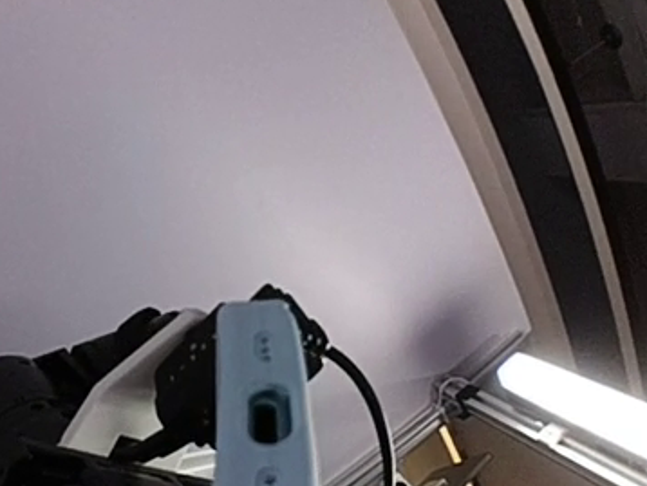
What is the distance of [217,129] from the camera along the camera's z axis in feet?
2.46

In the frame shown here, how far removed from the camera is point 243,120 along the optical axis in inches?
30.09

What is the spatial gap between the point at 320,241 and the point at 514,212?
2301mm

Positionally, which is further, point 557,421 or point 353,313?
point 353,313

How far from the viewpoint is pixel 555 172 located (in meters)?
2.67

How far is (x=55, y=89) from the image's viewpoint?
2.149 ft

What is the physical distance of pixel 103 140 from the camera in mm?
688

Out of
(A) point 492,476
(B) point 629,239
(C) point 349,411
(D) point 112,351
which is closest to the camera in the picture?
(D) point 112,351

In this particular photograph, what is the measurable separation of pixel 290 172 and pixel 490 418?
0.44 m

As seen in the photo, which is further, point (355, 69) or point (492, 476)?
point (492, 476)

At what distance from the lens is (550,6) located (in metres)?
2.29

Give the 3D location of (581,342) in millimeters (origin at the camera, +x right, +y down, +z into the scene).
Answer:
(1385, 509, 3086)

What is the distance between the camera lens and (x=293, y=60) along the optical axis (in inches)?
30.95

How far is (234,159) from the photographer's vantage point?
2.507ft

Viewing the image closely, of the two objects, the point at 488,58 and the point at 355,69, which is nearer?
the point at 355,69

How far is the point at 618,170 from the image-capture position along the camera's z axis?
241.5 cm

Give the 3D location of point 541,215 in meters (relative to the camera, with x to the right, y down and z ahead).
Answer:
(1.062, -0.138, 2.889)

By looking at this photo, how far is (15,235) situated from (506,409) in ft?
2.24

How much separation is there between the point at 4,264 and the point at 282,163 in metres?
0.37

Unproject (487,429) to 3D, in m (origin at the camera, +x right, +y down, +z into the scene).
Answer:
(0.242, 0.265, 0.850)

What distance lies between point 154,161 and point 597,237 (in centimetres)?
205.6

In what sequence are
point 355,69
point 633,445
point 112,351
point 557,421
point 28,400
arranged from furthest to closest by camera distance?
point 355,69 > point 557,421 > point 633,445 > point 112,351 > point 28,400

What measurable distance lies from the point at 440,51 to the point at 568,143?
80.7 cm
